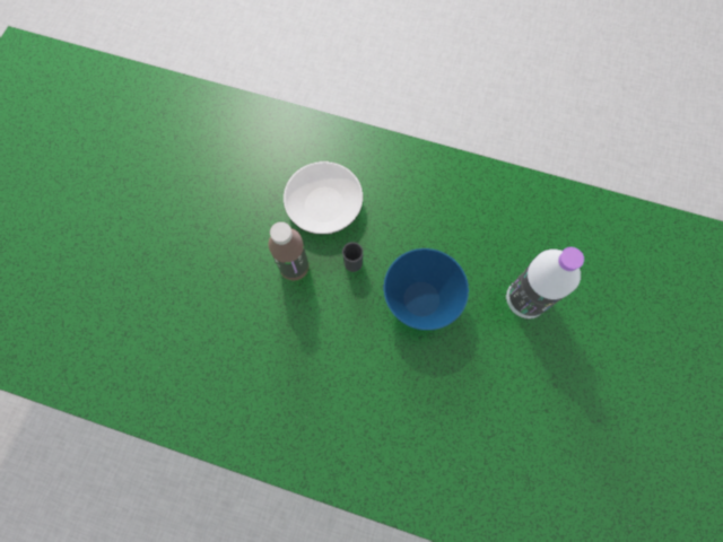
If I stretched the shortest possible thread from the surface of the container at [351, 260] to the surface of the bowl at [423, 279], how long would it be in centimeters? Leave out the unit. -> 5.2
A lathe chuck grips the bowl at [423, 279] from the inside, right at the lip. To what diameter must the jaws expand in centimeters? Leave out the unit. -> 13.0
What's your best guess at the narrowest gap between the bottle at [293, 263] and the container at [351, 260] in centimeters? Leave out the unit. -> 6.1
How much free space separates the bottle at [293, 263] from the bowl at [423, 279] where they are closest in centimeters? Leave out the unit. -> 13.6
